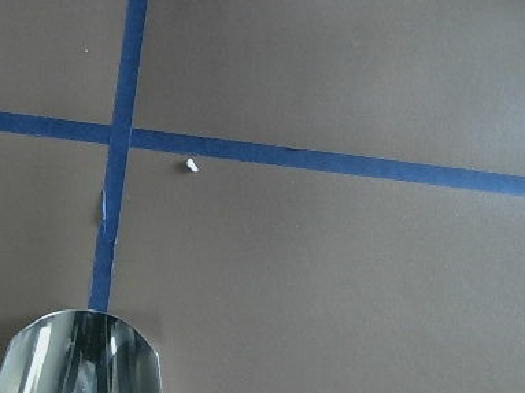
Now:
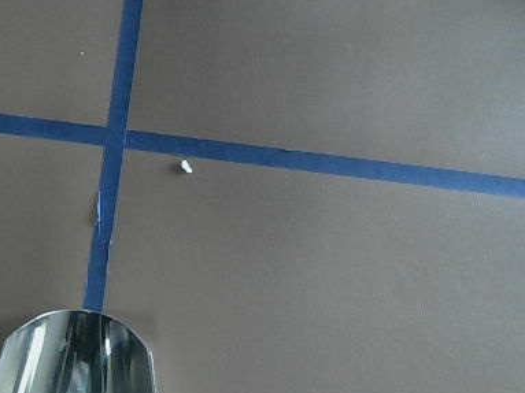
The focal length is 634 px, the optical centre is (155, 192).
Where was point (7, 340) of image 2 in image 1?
[12, 340]
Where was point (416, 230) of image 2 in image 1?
[423, 229]
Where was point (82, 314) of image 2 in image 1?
[88, 314]
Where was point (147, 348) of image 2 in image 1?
[153, 348]
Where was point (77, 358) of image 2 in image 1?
[83, 357]
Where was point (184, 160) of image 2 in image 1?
[190, 159]
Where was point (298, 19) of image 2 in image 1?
[304, 17]
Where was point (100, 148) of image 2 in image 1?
[105, 147]
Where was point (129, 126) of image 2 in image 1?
[134, 125]
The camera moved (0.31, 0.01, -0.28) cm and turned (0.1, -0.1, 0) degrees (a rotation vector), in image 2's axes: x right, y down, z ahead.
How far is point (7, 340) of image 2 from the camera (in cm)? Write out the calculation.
In image 1: (12, 340)
Lens distortion: small
With the camera's turn undone = (12, 340) rotated by (-0.1, 0.1, 0) degrees = (13, 341)
Shift in x = 13 - 7 = 6 px, too small to triangulate
Estimated depth: about 30.9 cm
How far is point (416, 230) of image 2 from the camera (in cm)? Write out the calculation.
In image 1: (423, 229)
Lens distortion: small
With the camera's turn undone = (423, 229) rotated by (-0.1, 0.1, 0) degrees = (424, 230)
Shift in x = 424 - 416 = 8 px, too small to triangulate
Estimated depth: about 33.2 cm
